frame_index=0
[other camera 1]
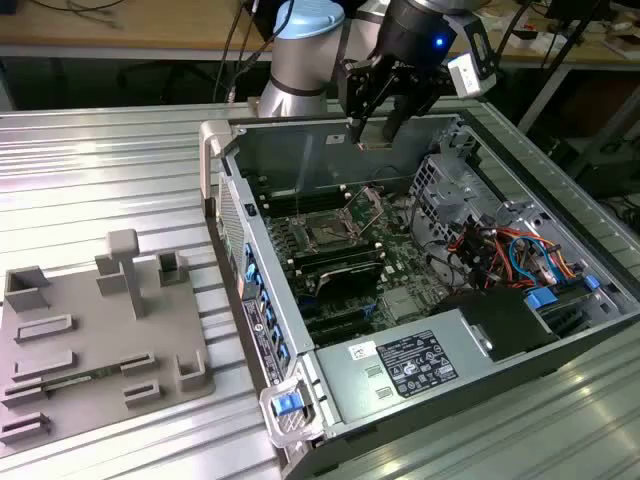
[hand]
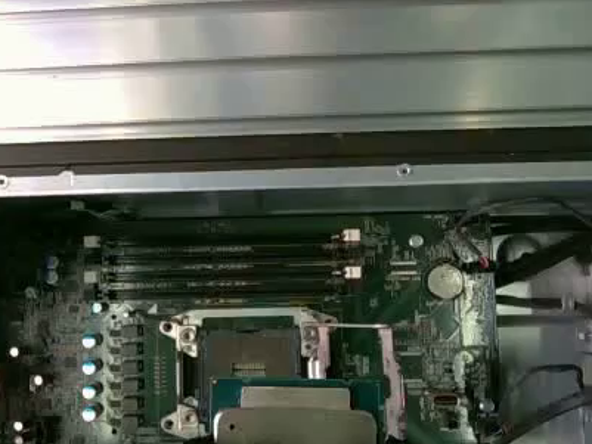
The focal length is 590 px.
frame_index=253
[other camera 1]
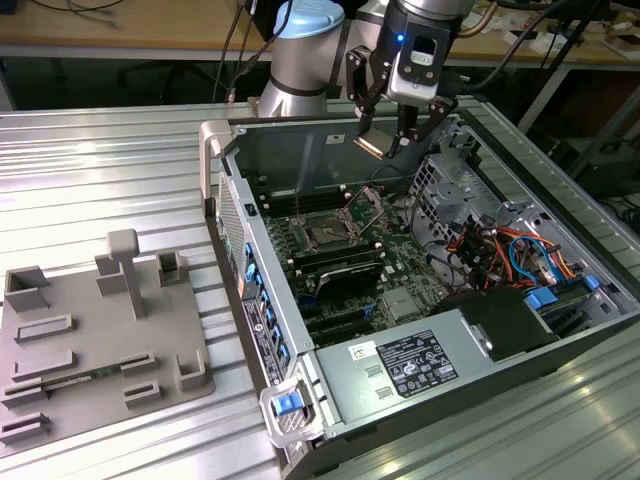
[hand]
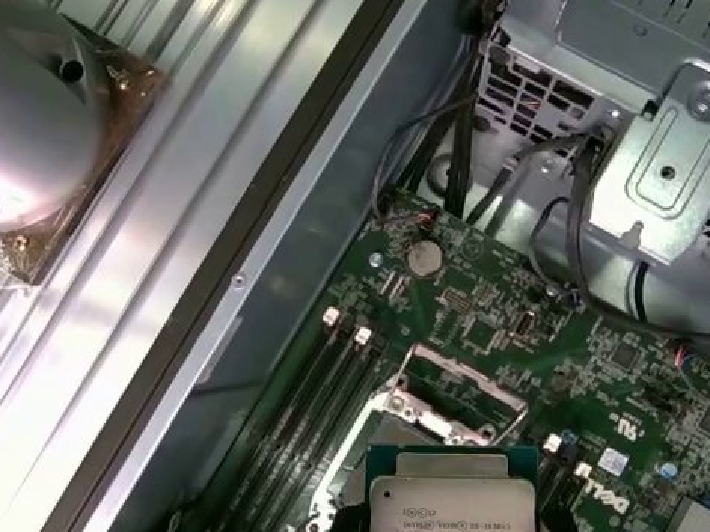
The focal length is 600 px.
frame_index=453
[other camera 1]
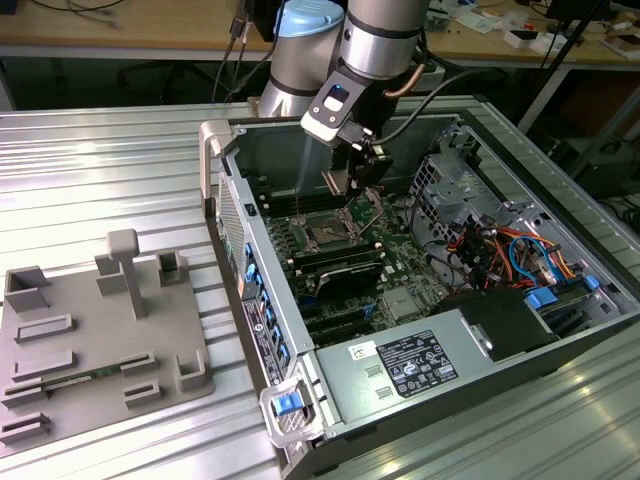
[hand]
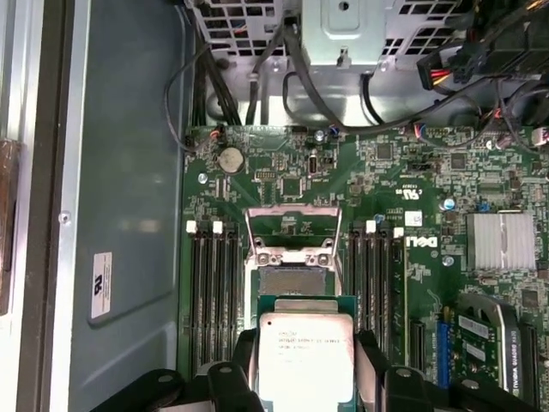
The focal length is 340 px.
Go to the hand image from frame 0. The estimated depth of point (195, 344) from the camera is 334 mm.
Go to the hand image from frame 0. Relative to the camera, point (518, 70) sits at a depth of 389 mm.
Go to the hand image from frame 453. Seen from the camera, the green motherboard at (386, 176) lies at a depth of 271 mm.
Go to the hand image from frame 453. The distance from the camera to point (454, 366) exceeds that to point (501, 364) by 48 mm.
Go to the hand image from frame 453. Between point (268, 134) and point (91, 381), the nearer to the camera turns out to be point (91, 381).
